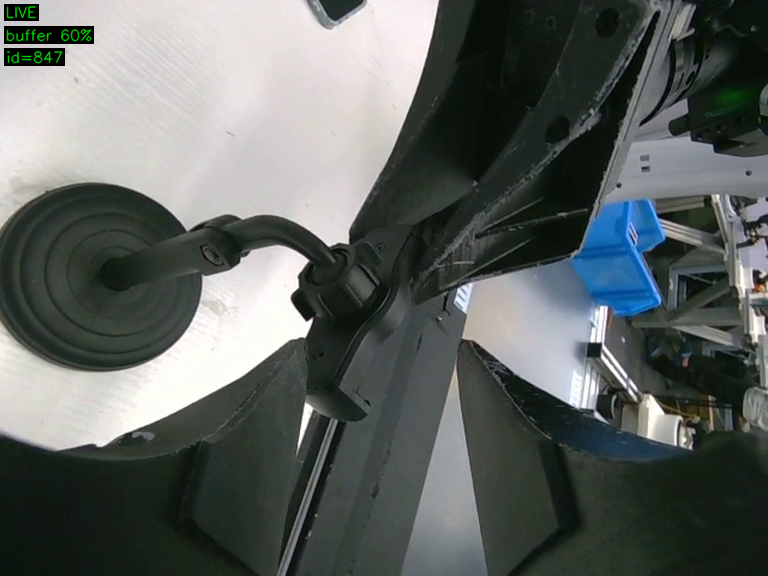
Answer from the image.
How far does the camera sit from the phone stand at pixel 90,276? Close to 26.7 cm.
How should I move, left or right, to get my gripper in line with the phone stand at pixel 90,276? left
